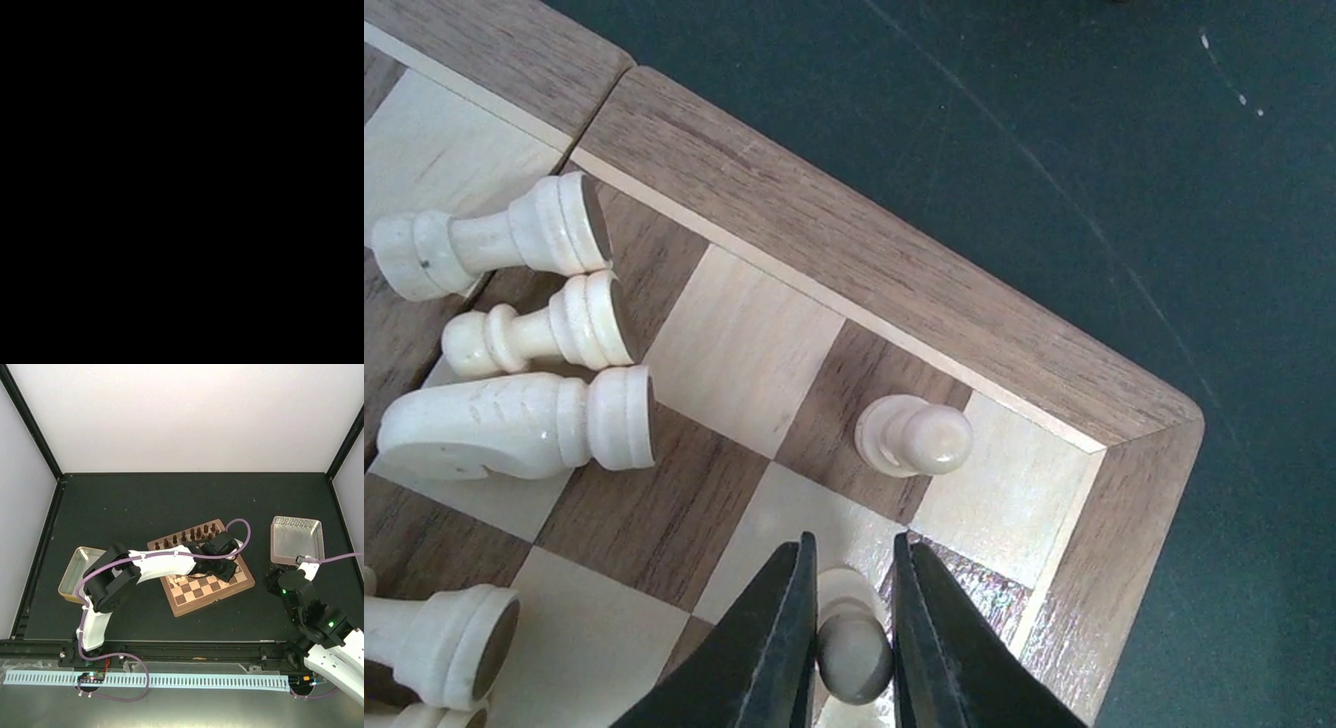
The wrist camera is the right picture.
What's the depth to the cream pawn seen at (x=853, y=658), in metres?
0.083 m
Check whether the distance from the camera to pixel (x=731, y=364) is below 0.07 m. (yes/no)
no
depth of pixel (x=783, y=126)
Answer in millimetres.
142 mm
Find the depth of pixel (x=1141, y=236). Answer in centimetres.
16.2 cm
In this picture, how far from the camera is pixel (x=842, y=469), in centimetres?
11.4 cm
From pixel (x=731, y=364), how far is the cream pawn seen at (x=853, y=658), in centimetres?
5.4 cm
